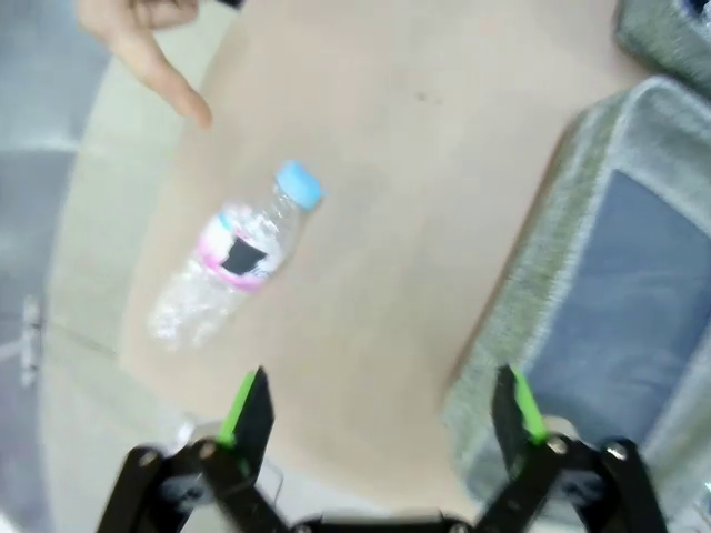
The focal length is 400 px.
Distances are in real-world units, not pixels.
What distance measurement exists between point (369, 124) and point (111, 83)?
1.402 metres

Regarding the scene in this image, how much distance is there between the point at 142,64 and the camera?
0.184 m

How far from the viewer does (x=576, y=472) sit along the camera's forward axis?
3.28 inches

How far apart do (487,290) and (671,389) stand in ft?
0.648

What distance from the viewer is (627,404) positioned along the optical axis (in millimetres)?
270

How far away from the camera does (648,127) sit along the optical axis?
0.708 ft

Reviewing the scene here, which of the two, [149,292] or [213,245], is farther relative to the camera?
[149,292]

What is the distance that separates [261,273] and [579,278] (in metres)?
0.224

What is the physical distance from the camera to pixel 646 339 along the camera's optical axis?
0.854 feet

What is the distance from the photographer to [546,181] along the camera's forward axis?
26.3 centimetres

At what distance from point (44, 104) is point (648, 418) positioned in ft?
6.642

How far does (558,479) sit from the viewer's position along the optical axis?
82mm

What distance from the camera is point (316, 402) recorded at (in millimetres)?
312

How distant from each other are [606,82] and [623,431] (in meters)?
0.284

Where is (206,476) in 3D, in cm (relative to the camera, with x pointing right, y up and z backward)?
(-3.8, -5.0, -8.5)

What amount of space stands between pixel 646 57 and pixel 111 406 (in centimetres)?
183.1

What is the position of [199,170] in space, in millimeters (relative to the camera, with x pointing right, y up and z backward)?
(-128, 82, -299)

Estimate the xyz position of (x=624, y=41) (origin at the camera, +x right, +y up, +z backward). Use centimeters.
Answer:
(20.9, 18.2, -23.0)

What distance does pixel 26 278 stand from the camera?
1.333 meters

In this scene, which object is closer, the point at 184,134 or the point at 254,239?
the point at 254,239
